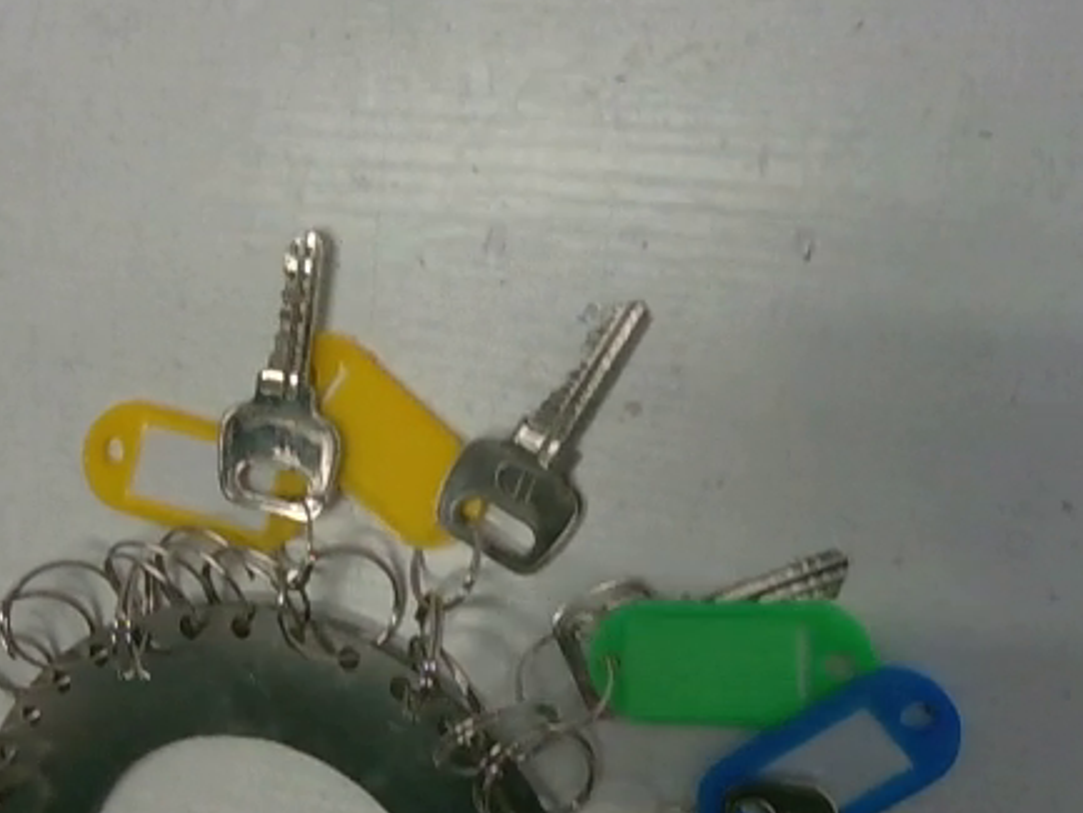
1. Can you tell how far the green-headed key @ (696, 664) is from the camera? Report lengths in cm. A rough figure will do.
approx. 16 cm
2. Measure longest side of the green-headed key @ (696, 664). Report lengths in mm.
approx. 47 mm
